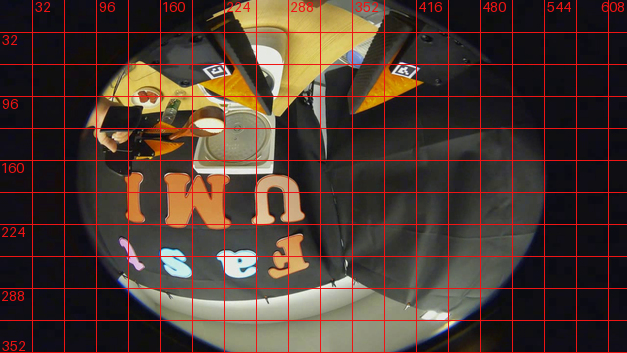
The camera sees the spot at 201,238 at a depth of 58 cm.
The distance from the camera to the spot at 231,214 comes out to 70 cm.
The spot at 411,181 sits 56 cm from the camera.
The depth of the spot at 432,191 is 47 cm.
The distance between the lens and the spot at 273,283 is 76 cm.
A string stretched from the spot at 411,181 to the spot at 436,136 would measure 24 cm.
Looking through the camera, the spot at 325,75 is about 115 cm away.
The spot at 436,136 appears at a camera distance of 43 cm.
